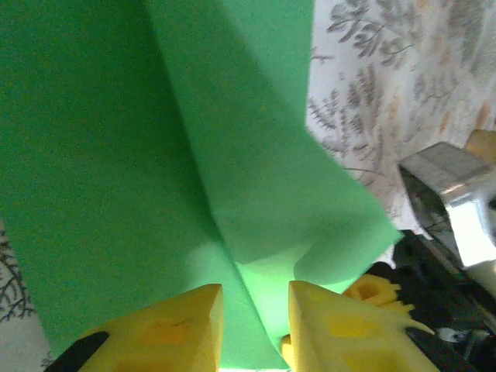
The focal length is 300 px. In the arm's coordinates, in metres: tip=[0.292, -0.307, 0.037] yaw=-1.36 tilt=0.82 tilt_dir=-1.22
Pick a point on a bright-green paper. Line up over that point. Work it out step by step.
Bright-green paper: pixel (107, 207)
Where the gripper would land: (213, 270)
Gap right in the image ≈ -0.031 m
Gap up in the image ≈ 0.035 m
Image right, in the arm's axes = (cos(yaw), sin(yaw)) = (cos(-1.36), sin(-1.36)) = (0.209, -0.978)
Image up, in the arm's axes = (-sin(yaw), cos(yaw)) = (0.978, 0.209)
Move = gap right * image right + gap up * image up = -0.031 * (0.209, -0.978) + 0.035 * (0.978, 0.209) = (0.028, 0.038) m
Goal = tip + move = (0.292, -0.307) + (0.028, 0.038) = (0.320, -0.269) m
Length of the move = sqrt(0.028^2 + 0.038^2) = 0.047 m
Lined up already (within 0.02 m)? 0.047 >= 0.02, so no
